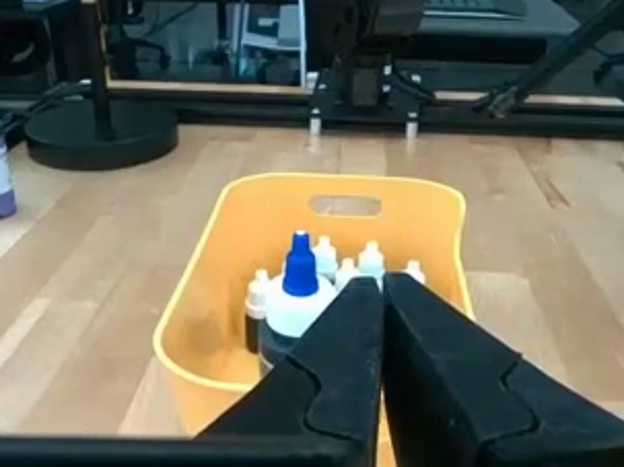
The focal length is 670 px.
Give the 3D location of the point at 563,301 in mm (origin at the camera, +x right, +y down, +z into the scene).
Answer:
(168, 45, 446)

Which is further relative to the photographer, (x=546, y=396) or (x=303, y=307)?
(x=303, y=307)

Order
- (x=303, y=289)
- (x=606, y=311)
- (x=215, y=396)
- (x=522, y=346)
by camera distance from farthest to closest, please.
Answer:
(x=606, y=311)
(x=522, y=346)
(x=303, y=289)
(x=215, y=396)

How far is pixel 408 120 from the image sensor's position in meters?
0.741

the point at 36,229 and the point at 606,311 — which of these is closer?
the point at 606,311

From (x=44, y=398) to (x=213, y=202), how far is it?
0.845 ft

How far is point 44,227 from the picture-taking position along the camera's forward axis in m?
0.530

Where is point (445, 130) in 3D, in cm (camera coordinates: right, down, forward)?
(15.4, -12.0, 76.3)

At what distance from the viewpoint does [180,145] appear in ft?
2.319

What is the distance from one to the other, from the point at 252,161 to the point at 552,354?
1.206ft

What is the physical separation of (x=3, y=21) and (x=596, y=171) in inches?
68.68

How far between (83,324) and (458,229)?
0.770 feet

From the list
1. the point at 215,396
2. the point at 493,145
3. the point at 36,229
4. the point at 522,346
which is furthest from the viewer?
the point at 493,145

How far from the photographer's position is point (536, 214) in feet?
1.865

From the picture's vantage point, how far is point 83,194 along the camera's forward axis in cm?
58.5

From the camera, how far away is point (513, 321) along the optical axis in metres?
0.425

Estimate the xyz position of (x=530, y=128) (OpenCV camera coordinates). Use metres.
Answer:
(0.250, -0.121, 0.755)

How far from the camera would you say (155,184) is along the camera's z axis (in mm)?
613

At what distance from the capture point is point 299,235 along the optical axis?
0.276 metres

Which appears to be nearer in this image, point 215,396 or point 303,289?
point 215,396

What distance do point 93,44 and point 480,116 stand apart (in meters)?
0.427

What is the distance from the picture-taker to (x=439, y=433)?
0.239 ft

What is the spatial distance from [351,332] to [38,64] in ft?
8.536
